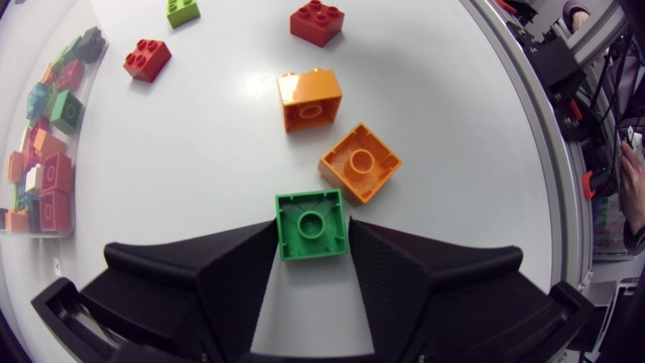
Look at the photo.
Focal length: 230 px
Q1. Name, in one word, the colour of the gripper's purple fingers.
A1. Black

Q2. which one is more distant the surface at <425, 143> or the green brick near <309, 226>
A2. The surface at <425, 143> is more distant.

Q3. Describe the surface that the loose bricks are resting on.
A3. They are resting on a smooth white tabletop.

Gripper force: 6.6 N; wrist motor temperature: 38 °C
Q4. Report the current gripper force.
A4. 6.6 N

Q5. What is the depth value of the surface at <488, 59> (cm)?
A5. Depth: 18 centimeters.

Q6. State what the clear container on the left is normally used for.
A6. It is normally used for storing and carrying small items.

